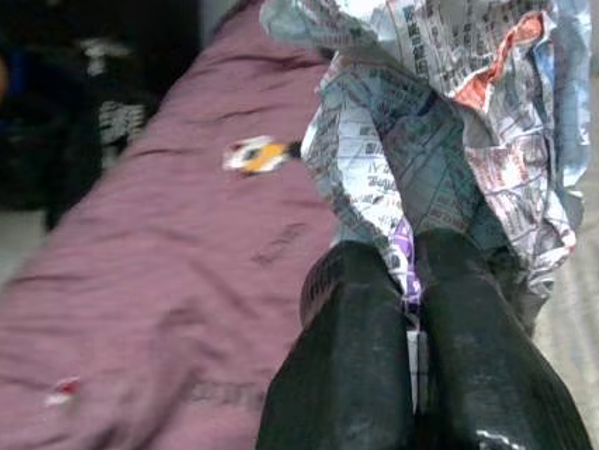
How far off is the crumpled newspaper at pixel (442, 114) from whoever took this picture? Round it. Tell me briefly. Maybe 11cm.
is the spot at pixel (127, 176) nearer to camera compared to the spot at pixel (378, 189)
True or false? False
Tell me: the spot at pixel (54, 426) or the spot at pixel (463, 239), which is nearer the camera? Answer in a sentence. The nearer one is the spot at pixel (463, 239).
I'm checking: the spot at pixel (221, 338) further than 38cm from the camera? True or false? True
